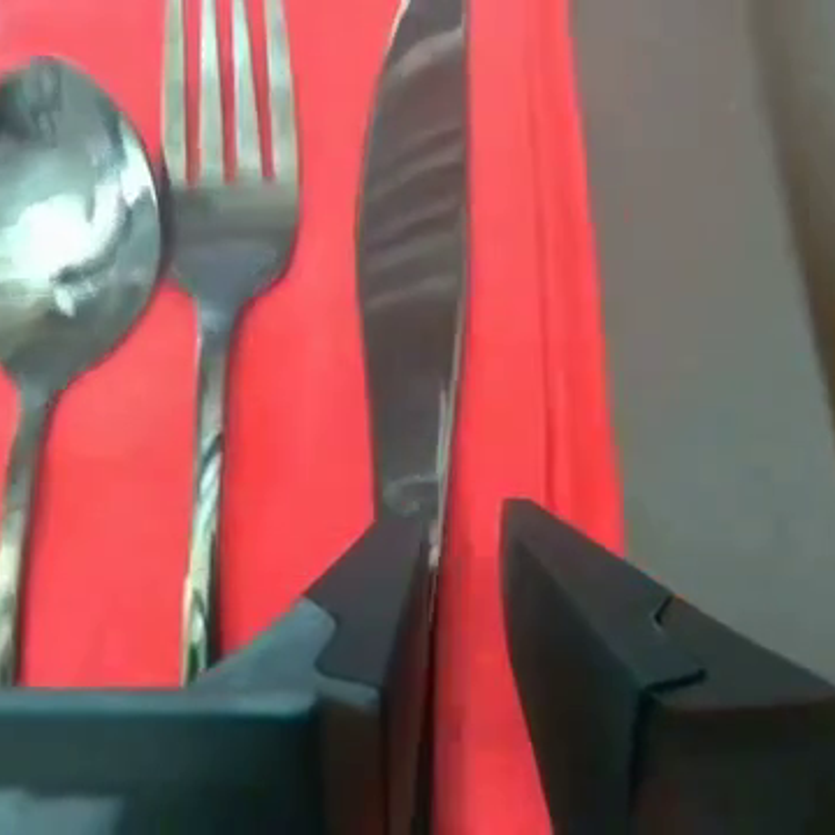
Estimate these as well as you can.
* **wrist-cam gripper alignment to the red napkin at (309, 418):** left 1.0 inches, up 0.4 inches
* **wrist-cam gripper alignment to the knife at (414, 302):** left 0.3 inches, up 1.2 inches
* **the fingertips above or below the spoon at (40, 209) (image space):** below
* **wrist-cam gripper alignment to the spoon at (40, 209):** left 2.9 inches, up 1.7 inches
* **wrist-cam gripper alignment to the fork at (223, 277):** left 1.7 inches, up 1.3 inches
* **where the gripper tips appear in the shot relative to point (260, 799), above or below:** above
